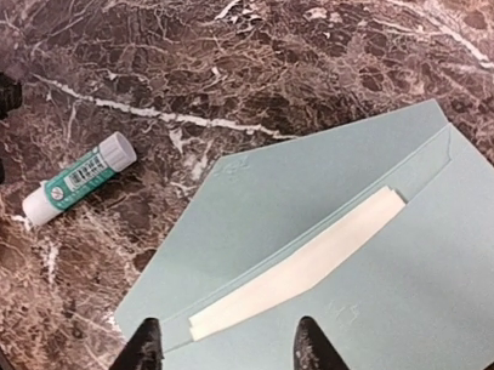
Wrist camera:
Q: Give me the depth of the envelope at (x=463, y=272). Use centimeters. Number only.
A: 16.3
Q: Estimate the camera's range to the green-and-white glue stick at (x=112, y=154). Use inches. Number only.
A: 10.3
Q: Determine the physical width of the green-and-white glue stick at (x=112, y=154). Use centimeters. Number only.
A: 2.1
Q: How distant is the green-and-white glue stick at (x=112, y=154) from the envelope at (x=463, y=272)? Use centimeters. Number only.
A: 21.3
